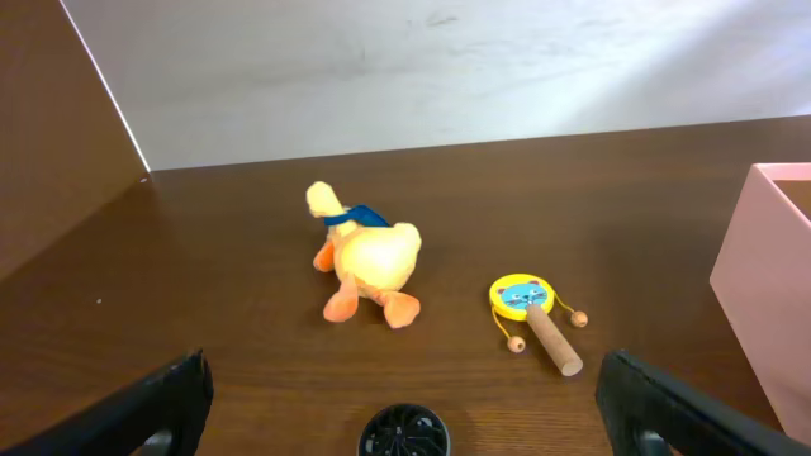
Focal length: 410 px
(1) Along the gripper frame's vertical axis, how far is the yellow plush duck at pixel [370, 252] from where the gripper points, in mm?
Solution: down by 93 millimeters
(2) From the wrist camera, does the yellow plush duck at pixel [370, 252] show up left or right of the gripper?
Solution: left
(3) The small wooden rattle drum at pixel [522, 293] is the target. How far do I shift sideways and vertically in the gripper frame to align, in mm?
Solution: right by 92 millimeters, down by 119 millimeters
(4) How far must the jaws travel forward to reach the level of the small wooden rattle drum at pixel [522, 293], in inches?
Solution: roughly 8.0 inches
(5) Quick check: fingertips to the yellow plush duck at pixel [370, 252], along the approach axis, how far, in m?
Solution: roughly 0.222 meters
